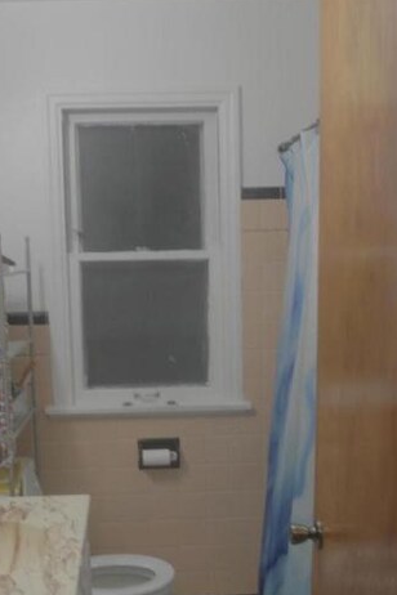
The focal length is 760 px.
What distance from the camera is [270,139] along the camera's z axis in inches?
117

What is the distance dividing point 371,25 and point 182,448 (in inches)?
79.6

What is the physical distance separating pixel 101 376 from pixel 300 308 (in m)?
0.96

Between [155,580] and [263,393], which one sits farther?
[263,393]

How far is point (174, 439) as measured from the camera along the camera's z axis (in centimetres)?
294

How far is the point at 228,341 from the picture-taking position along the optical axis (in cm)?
300

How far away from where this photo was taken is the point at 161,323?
305 centimetres

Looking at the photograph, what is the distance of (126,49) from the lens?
290 cm

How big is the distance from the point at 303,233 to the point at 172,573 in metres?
1.22

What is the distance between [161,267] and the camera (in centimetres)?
304

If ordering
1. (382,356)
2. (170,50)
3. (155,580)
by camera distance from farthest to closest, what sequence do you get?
(170,50)
(155,580)
(382,356)

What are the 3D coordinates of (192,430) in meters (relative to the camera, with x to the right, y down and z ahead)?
(-0.02, 0.53, 2.95)

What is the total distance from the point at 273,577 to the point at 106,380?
1.01 metres

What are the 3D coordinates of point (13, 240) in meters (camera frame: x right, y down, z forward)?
(-0.70, -0.21, 2.87)

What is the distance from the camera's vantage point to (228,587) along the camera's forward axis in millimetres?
3007

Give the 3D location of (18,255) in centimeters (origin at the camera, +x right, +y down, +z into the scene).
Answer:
(-68, -16, 288)

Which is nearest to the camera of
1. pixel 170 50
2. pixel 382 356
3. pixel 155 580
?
pixel 382 356

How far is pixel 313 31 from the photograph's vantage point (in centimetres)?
296

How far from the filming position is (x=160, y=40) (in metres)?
2.91

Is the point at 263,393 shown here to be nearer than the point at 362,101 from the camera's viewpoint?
No

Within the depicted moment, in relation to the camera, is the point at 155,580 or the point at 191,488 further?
the point at 191,488

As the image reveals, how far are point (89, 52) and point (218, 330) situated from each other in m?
1.15

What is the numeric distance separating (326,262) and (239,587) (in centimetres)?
196
